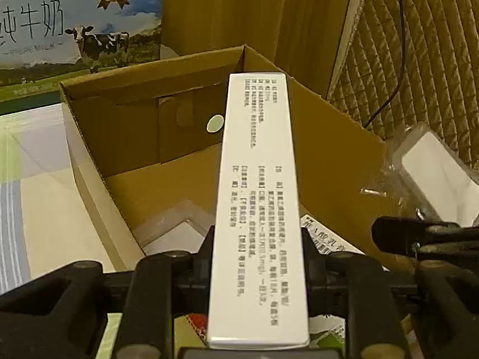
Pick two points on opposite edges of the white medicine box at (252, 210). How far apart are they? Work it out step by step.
Real size: about 2.3 cm
Endpoints: (215, 210), (299, 210)
Size in pixels = 299 - 215 = 84 px
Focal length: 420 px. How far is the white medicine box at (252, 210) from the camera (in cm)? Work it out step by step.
Depth = focal length * real size / size in pixels = 420 * 2.3 / 84 = 11.5 cm
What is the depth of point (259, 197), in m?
0.120
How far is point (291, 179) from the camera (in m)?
0.126
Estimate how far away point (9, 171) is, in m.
0.424
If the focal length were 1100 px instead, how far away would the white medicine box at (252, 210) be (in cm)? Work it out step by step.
Depth = focal length * real size / size in pixels = 1100 * 2.3 / 84 = 30.1 cm
